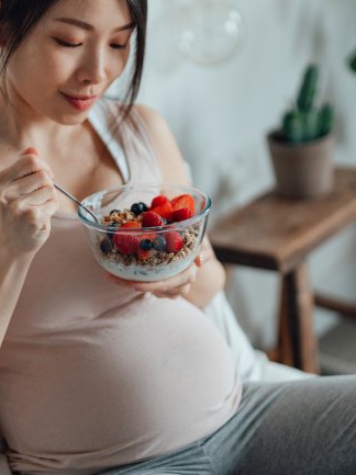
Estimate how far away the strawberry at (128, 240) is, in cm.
111.8
